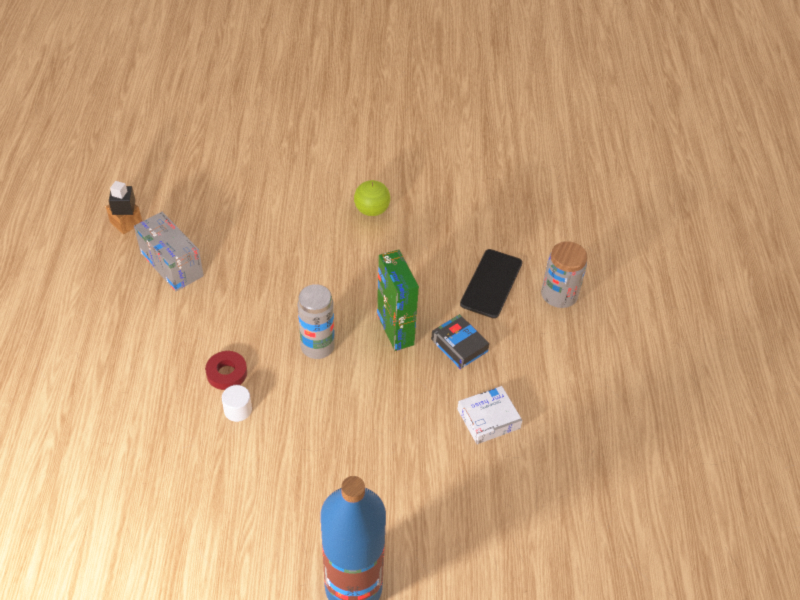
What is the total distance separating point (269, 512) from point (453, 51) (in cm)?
127.3

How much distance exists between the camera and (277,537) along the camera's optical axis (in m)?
1.519

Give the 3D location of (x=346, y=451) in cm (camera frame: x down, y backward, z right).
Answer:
(25.4, -162.2, -9.0)

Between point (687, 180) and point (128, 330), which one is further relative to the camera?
point (687, 180)

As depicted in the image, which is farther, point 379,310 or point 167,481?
point 379,310

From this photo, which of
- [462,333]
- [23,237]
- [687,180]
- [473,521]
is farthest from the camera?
[687,180]

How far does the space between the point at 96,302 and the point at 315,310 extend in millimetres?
459

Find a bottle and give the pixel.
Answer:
(353, 542)

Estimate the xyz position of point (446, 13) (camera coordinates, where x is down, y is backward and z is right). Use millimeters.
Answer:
(-721, -2435, 117)

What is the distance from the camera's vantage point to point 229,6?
7.945 ft

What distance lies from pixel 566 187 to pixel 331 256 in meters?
0.531

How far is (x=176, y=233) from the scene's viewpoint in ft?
5.962

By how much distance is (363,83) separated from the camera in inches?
88.41

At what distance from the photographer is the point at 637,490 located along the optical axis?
159.4cm

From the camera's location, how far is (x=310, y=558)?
1.499m

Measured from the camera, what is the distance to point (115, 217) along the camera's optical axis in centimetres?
189.4

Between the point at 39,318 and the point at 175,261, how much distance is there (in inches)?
10.70

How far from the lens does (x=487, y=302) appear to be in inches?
71.96
